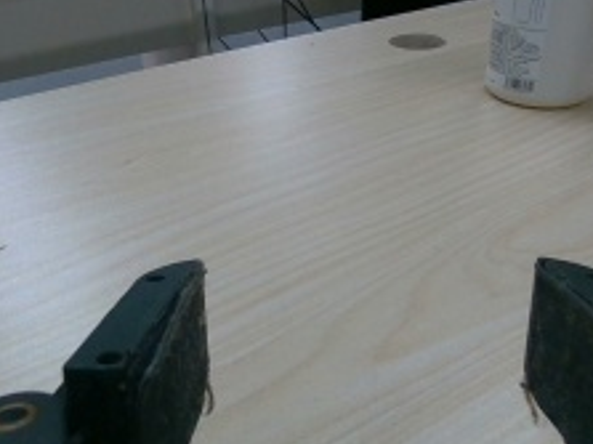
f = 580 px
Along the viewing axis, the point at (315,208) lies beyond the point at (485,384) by 0.095 metres.
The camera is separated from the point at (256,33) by 1.569 metres.
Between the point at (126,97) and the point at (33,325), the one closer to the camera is the point at (33,325).
